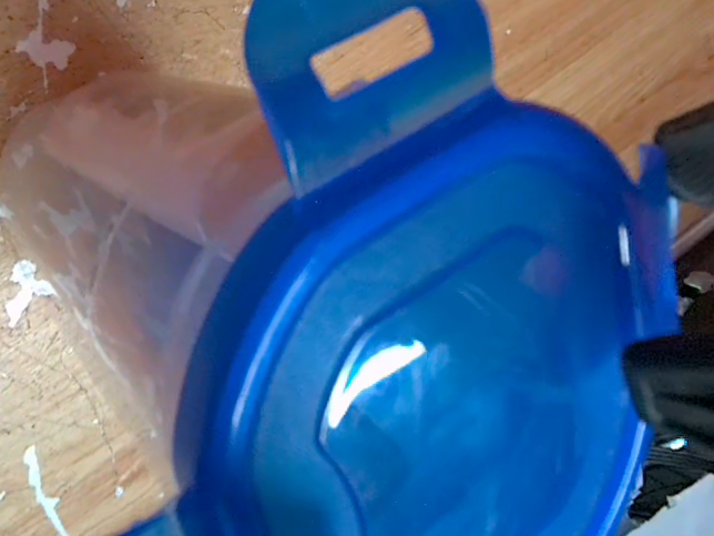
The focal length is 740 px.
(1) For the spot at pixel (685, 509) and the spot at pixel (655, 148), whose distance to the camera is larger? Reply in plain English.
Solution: It's the spot at pixel (685, 509).
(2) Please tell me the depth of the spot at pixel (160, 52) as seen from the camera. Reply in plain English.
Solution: Depth: 21.9 centimeters.
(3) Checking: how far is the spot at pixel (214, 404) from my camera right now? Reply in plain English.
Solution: 8.9 centimeters.
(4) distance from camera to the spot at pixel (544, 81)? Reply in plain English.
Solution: Maybe 33.2 centimeters.
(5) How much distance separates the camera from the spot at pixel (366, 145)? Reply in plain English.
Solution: Roughly 9.2 centimeters.
